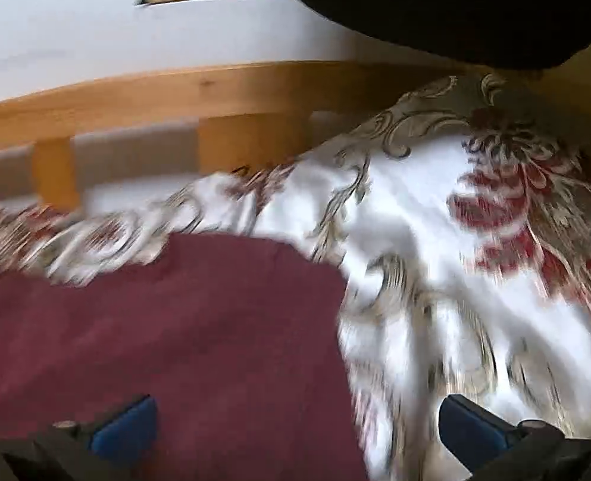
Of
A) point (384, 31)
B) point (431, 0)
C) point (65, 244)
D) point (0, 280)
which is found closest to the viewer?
point (431, 0)

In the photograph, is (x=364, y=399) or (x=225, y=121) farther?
(x=225, y=121)

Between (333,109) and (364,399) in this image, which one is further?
(333,109)

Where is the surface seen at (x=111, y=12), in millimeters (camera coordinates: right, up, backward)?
(-215, 277, -442)

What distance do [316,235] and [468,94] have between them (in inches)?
7.18

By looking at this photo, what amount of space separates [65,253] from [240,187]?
17.7cm

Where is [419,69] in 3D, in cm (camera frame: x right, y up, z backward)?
(13.7, 19.5, -45.7)

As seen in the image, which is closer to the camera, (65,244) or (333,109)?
(65,244)

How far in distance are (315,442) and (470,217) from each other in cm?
16.7

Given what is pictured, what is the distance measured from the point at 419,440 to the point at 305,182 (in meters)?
0.23

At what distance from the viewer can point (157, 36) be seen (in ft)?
1.51

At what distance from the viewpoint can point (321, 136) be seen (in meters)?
0.47

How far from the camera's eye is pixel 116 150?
1.492ft

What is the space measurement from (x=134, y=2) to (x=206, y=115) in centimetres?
18.3

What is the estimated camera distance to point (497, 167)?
28.6 centimetres

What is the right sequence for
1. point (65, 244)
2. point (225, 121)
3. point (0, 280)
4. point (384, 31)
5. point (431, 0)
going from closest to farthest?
point (431, 0) → point (384, 31) → point (0, 280) → point (65, 244) → point (225, 121)

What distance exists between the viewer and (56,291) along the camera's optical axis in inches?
11.65

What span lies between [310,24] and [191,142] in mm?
200

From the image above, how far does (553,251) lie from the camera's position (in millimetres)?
242

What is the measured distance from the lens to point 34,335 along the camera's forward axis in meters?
0.26

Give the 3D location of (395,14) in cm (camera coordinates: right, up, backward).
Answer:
(5.9, 13.9, -23.9)

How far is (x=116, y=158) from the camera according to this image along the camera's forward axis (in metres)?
0.46

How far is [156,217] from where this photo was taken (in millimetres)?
401
